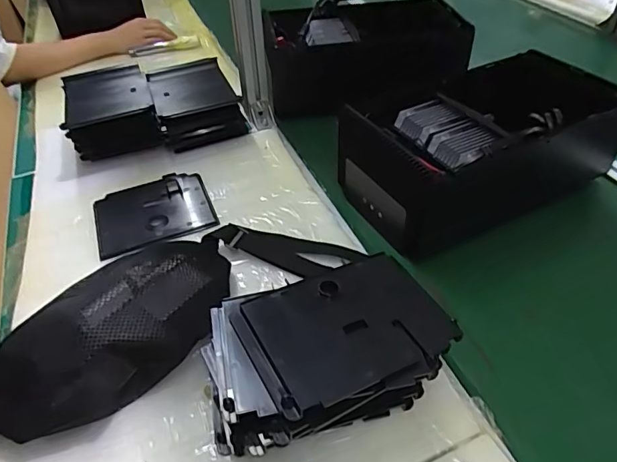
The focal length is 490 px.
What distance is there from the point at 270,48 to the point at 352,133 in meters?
0.268

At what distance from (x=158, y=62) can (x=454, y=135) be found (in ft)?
2.644

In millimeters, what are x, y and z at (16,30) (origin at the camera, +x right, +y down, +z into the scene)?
(-868, -597, 1448)

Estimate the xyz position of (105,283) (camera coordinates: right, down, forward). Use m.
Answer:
(-0.208, 0.054, 0.500)

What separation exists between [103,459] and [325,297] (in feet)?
0.817

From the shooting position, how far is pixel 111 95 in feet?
2.658

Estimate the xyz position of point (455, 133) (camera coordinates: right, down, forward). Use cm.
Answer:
(19.0, -12.6, 62.4)

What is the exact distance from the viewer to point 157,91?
0.828 m

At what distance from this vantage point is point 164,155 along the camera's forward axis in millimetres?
797

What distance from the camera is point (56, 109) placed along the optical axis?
97.6cm

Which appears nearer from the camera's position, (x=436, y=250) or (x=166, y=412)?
(x=166, y=412)

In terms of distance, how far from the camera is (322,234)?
637 mm

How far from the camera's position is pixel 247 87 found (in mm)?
839

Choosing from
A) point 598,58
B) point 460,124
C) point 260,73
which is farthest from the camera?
point 598,58

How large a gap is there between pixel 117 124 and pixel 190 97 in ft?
0.435

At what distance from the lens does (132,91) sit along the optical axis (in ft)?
2.599

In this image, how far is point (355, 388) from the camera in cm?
38.7

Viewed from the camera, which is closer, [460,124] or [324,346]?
[324,346]

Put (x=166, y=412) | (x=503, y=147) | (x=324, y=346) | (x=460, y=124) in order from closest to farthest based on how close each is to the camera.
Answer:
1. (x=324, y=346)
2. (x=166, y=412)
3. (x=503, y=147)
4. (x=460, y=124)

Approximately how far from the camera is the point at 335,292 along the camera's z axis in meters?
0.462

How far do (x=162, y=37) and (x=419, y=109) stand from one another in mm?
729

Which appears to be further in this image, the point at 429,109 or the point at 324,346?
the point at 429,109

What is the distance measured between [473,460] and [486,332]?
176mm
